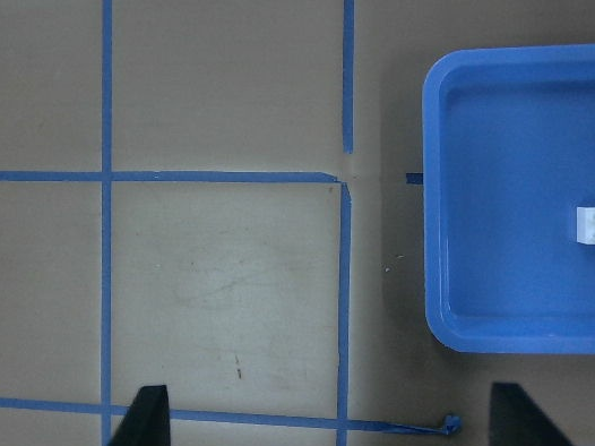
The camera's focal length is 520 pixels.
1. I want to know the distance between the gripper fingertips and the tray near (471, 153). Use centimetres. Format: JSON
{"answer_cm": 38}
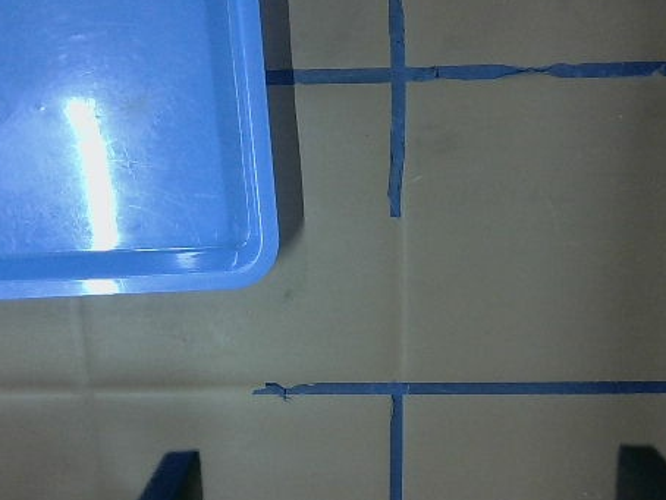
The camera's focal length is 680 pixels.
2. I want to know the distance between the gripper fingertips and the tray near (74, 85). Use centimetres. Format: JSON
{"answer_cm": 41}
